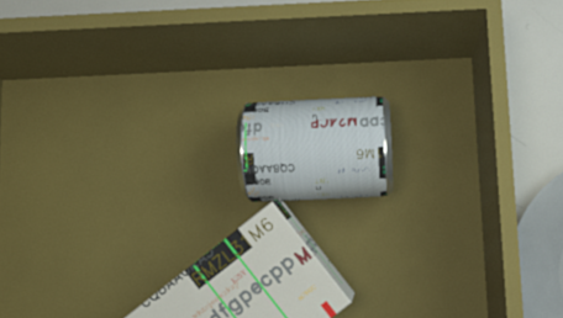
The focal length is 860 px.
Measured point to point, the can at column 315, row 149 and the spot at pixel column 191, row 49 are 5 inches apart.
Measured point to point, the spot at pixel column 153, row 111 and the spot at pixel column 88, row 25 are 5 inches apart.
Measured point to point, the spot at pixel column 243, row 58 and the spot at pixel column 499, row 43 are 8 inches apart.
